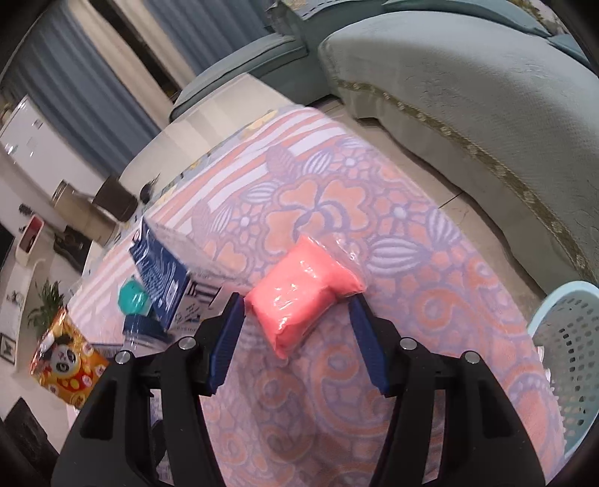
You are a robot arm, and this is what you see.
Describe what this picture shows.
A black gripper is over a table with a floral cloth in a living room, with a pink packet between its fingers, other items to the left and a covered sofa on the right.
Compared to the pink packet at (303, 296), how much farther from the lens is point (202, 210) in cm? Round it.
13 centimeters
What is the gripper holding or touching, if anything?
It is holding a shiny pink packet between its fingers.
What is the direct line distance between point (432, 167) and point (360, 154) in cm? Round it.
59 centimeters
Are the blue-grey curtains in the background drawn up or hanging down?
Hanging down
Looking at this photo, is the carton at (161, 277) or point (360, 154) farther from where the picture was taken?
Point (360, 154)
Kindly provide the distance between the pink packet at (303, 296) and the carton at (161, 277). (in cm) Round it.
8 centimeters
